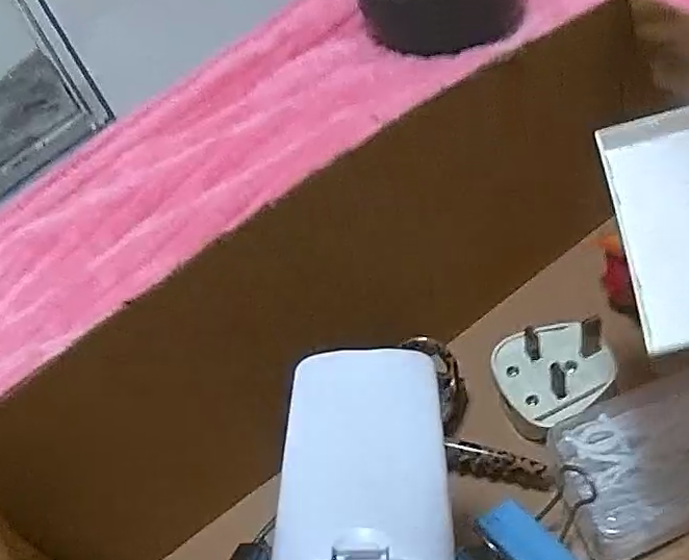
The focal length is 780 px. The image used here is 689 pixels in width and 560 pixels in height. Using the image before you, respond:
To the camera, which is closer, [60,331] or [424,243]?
[424,243]

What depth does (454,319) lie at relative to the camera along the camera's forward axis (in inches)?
13.79

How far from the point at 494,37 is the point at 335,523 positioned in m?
0.46

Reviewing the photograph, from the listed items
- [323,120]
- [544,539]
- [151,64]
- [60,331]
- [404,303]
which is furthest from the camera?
[151,64]

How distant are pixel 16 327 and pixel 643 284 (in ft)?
1.22

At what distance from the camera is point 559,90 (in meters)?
0.31

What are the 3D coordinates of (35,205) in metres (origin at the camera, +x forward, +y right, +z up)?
(0.533, -0.223, 0.058)

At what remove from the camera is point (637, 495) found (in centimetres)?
26.6

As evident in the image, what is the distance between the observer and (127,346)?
9.80 inches

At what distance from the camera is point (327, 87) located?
0.54m

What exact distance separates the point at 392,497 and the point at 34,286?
1.220ft

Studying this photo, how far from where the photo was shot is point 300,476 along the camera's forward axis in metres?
0.17

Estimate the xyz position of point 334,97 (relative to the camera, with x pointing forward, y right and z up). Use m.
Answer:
(0.527, -0.007, 0.126)

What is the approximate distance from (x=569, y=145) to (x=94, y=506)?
250mm

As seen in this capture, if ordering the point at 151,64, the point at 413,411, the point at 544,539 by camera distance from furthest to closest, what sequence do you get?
the point at 151,64
the point at 544,539
the point at 413,411

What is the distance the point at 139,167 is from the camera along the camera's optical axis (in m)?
0.52

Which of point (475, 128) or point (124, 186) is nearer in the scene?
point (475, 128)

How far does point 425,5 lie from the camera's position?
0.52 metres

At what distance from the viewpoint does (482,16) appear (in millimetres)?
525

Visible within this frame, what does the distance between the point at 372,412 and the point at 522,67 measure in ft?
0.56

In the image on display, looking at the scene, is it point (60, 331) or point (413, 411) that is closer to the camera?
point (413, 411)

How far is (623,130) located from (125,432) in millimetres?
197

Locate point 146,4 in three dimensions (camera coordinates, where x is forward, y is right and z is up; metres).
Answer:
(0.781, -0.212, 0.299)
